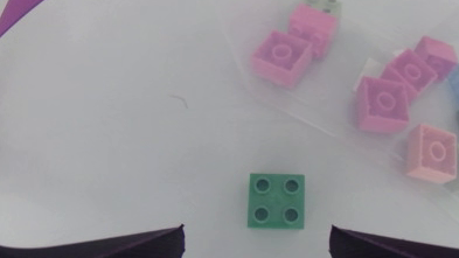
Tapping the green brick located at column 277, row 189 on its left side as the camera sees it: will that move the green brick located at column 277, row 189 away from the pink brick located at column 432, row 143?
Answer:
No.
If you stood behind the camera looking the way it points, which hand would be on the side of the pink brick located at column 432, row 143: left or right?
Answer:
Right.
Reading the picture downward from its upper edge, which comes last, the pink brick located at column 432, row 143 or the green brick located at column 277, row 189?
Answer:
The green brick.
